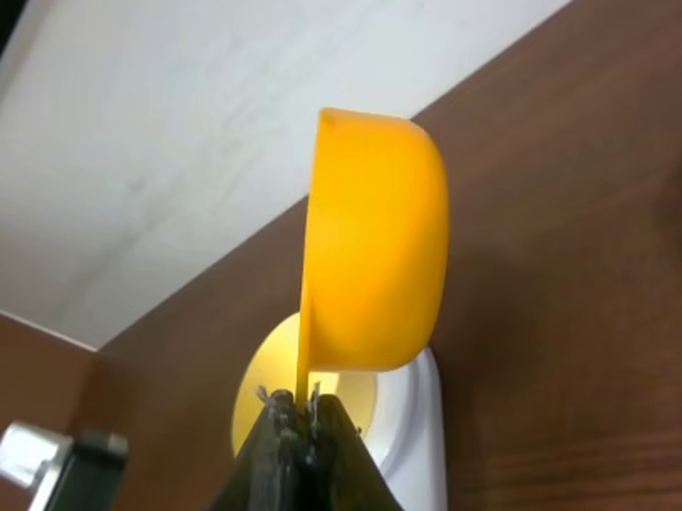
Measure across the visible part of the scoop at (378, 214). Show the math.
Actual size ≈ 5.4 cm
Edge pixels: (367, 370), (385, 116)
Size in the image = √((385 - 367)² + (370 - 116)²) = 255 px
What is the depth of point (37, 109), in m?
0.668
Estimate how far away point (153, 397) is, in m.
0.771
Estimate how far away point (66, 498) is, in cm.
22.2
